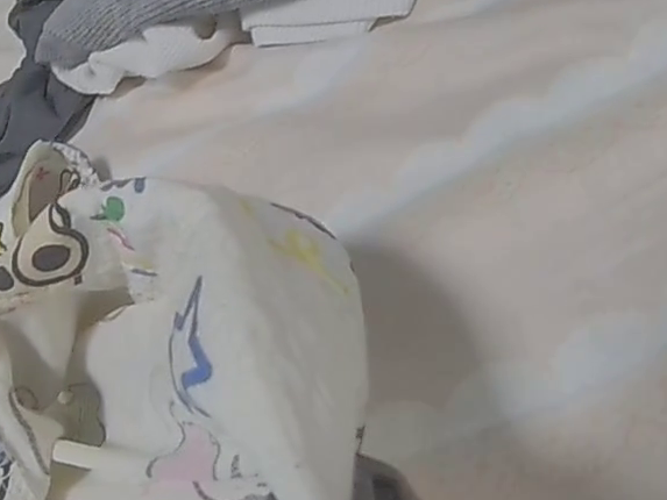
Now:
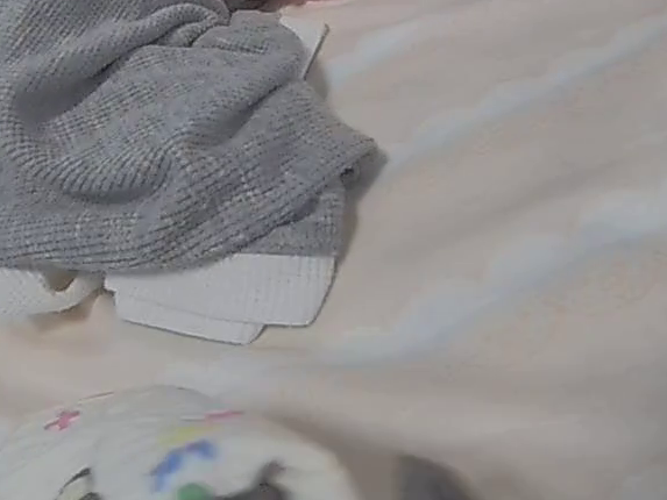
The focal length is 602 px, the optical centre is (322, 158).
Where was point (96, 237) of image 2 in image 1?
out of view
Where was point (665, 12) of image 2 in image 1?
out of view
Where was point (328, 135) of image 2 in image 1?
out of view
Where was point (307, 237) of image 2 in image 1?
out of view
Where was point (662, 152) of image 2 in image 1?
out of view
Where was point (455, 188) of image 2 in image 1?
out of view
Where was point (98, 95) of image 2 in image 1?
out of view
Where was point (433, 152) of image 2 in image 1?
out of view
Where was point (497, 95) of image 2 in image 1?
out of view
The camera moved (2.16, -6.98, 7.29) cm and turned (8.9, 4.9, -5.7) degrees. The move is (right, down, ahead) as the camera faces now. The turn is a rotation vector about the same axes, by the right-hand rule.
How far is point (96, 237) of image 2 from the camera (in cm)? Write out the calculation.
Same point in image 1: out of view, so can't triangulate
Estimated depth: about 19.6 cm
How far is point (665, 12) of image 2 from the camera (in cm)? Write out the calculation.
Same point in image 1: out of view, so can't triangulate
Estimated depth: about 21.6 cm
